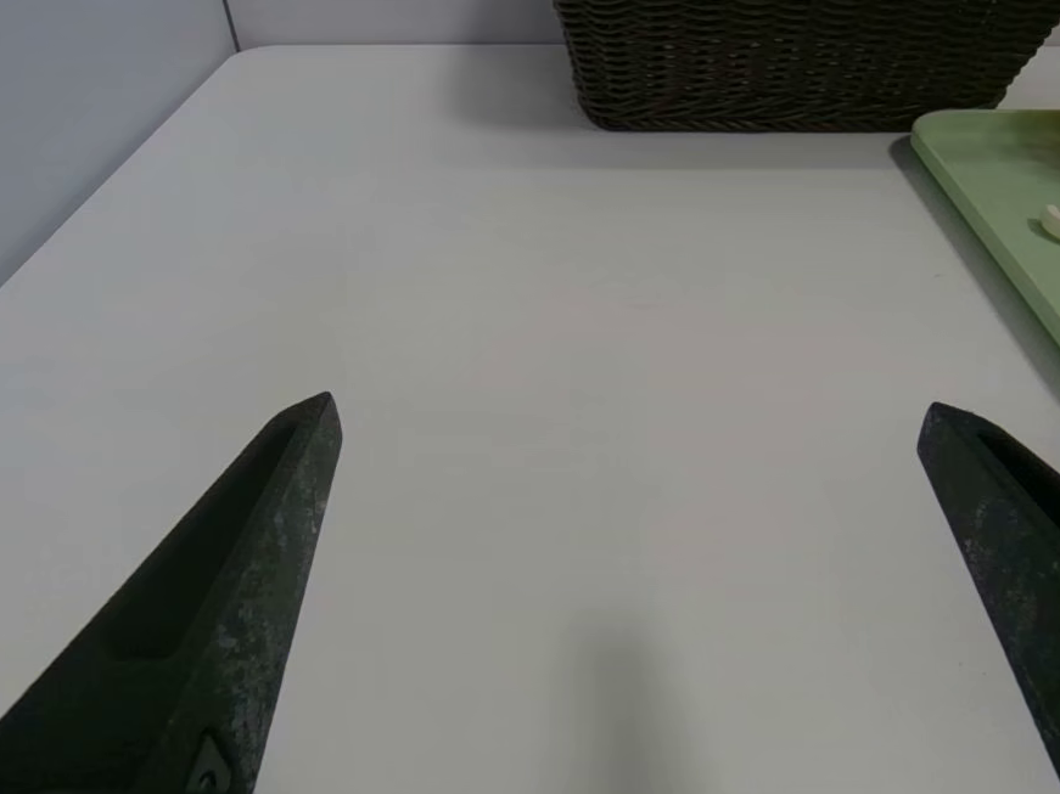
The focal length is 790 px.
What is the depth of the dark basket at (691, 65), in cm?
41.9
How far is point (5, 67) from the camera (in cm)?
34.5
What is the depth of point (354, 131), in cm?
45.4
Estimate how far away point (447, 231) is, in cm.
36.4
